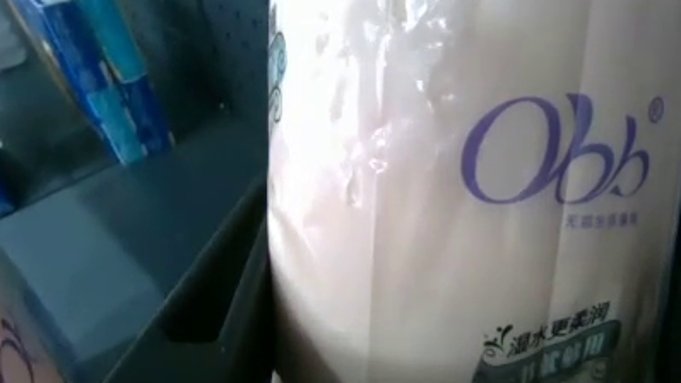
[request] Which sits closer to the camera, point x=353, y=43 or point x=142, y=158, in this frame?
[reply] Point x=353, y=43.
[request] Which sits closer to the camera, point x=94, y=161 or point x=603, y=313, in this frame?
[reply] Point x=603, y=313.
[request] Report the point-to-point distance between point x=603, y=313 and point x=94, y=161.
[reply] Approximately 50.8 centimeters.
[request] Has point x=666, y=111 got more than 20 centimeters of space between it and the camera?
[reply] No.
